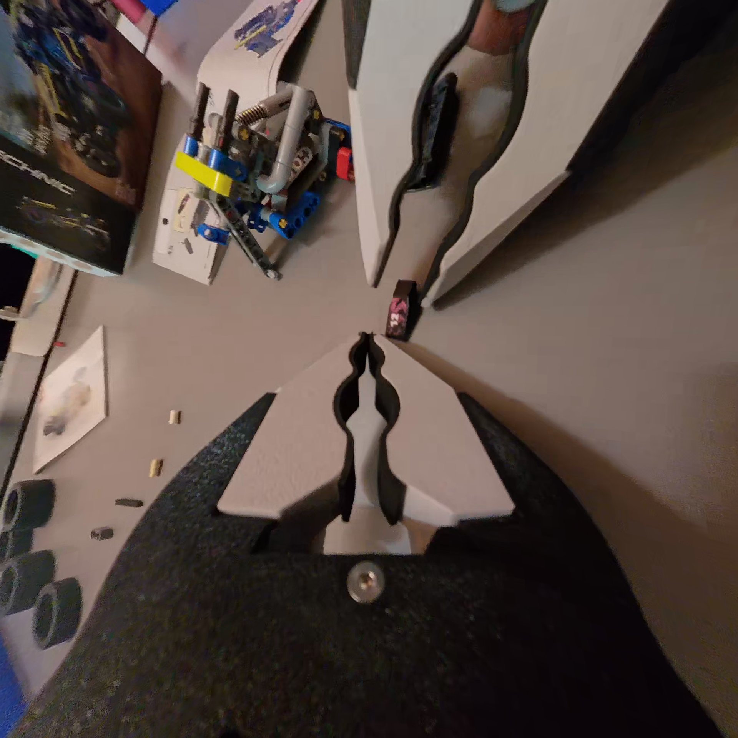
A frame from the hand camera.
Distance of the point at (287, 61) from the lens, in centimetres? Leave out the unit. 24.3
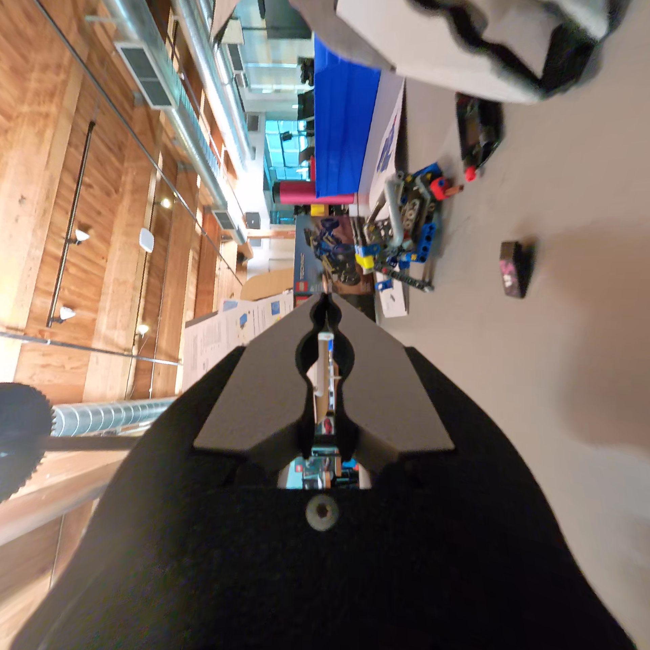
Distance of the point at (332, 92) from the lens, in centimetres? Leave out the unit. 43.8
